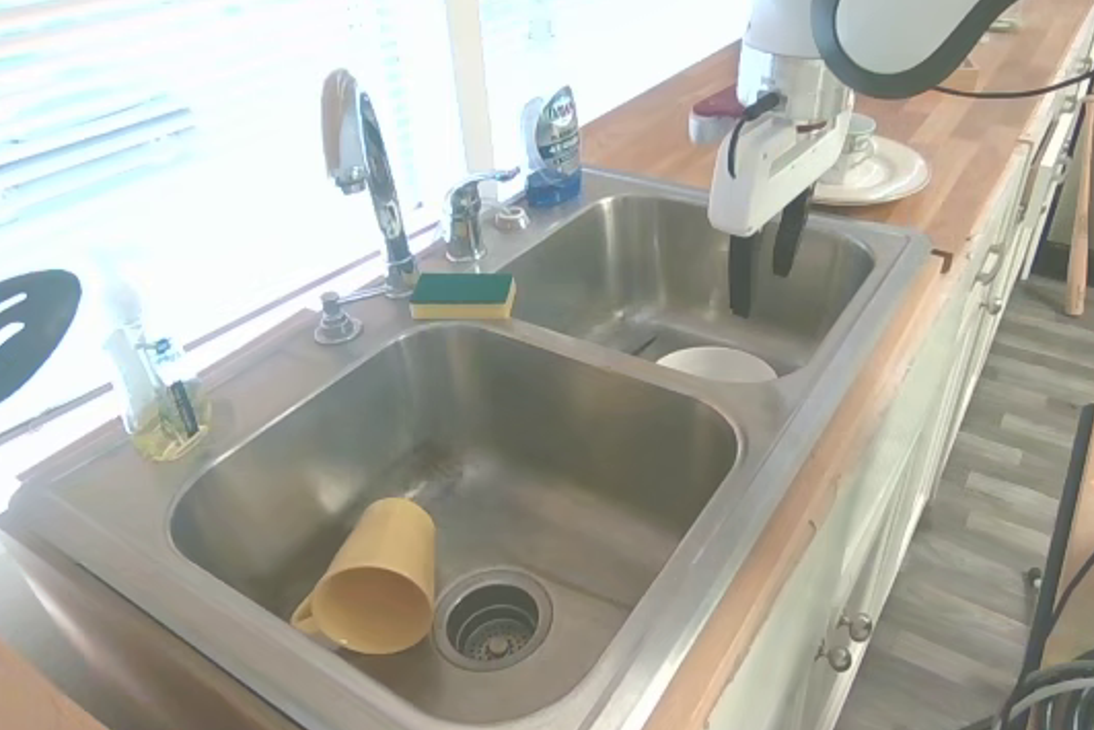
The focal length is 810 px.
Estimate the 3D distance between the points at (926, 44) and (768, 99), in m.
0.15
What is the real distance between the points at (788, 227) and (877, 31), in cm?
28.6
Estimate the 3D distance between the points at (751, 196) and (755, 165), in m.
0.02
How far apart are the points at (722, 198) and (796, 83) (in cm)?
10.0
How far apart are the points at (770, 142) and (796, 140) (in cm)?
6.3
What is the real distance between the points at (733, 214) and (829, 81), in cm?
12.1
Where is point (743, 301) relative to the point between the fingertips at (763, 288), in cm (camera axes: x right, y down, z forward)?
-2.6, 1.3, -4.2
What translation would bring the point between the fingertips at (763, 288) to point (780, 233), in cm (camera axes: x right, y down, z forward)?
1.7, -5.2, 0.9
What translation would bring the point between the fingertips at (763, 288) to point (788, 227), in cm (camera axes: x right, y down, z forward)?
2.3, -5.7, 0.2
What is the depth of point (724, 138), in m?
0.60
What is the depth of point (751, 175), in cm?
59.5
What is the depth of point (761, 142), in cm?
59.0
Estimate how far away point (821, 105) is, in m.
0.61
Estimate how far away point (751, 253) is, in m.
0.67
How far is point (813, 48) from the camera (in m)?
0.59
